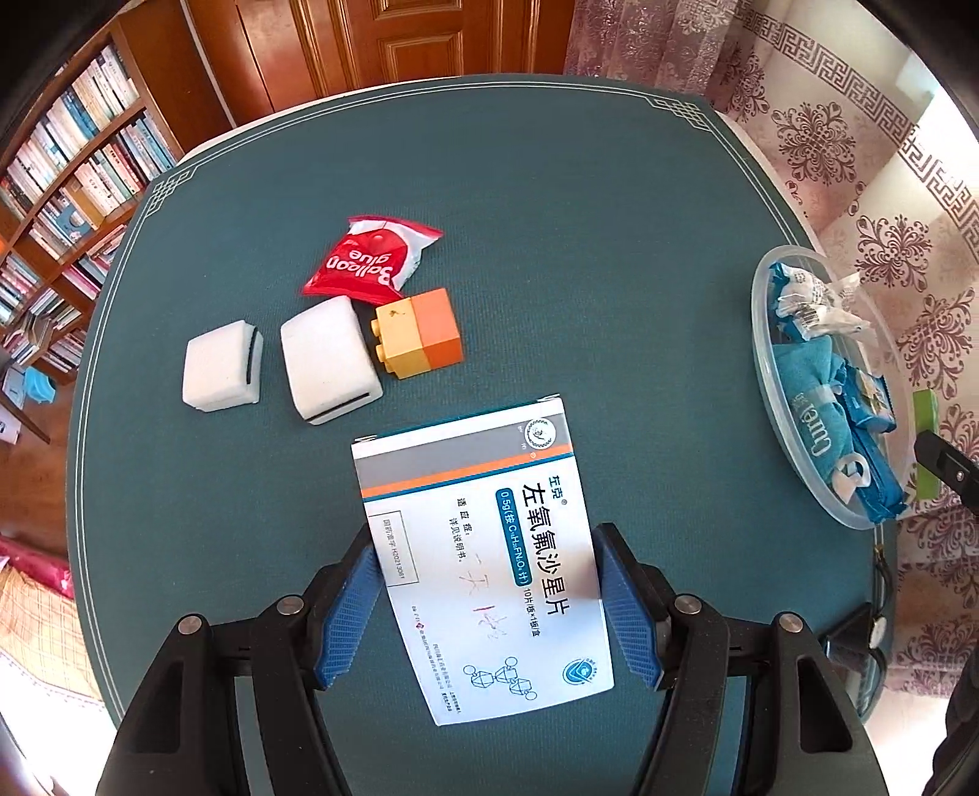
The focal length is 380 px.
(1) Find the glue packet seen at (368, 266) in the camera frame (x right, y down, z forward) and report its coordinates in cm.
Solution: [-7.1, -9.4, 19.4]
